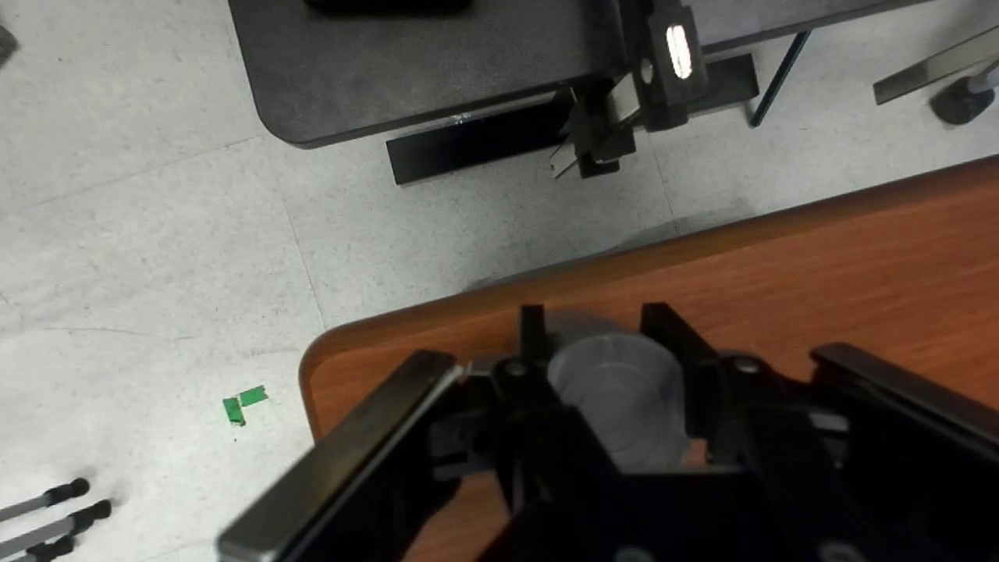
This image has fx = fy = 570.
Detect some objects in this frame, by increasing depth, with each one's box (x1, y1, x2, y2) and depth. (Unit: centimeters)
black table: [229, 0, 923, 148]; 23.8 cm
green tape piece: [222, 397, 246, 427]; 92.1 cm
green tape piece: [239, 386, 268, 407]; 92.3 cm

